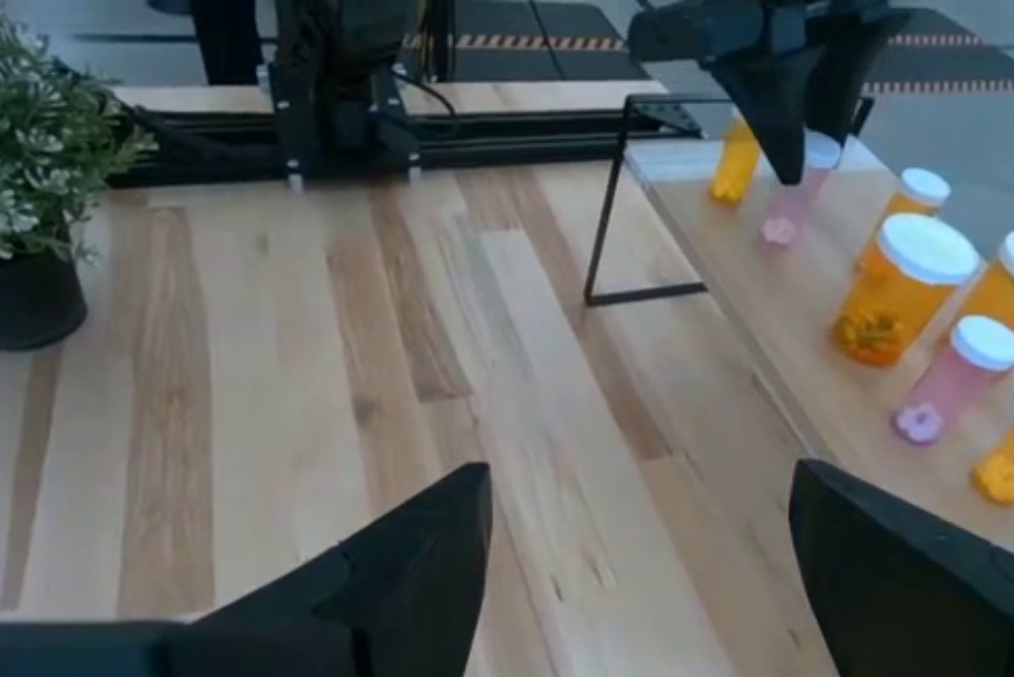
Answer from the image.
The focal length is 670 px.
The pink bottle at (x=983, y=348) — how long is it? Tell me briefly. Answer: 6.6 cm or so.
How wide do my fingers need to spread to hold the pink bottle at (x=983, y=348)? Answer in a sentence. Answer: It's about 2.4 cm across.
